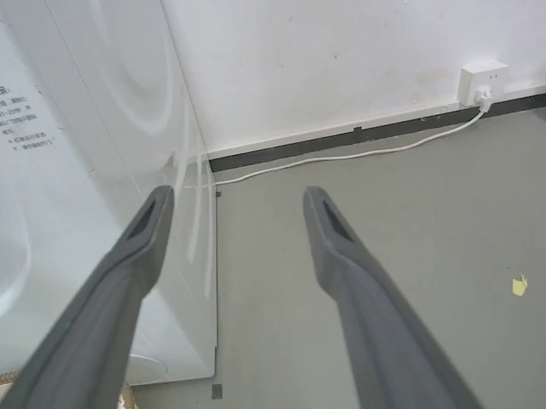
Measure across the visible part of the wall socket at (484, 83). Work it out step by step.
True size: about 10.9 cm
Endpoints: (459, 83), (505, 83)
Apparent size = 505 - 459 = 46 px
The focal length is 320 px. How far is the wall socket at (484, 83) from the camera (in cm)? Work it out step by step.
Distance = focal length * true size / apparent size = 320 * 10.9 / 46 = 75.8 cm
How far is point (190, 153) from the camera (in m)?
0.622
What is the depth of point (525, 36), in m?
0.719
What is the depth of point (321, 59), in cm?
72.8
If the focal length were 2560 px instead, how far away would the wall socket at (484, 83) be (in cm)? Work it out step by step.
Distance = focal length * true size / apparent size = 2560 * 10.9 / 46 = 606.6 cm
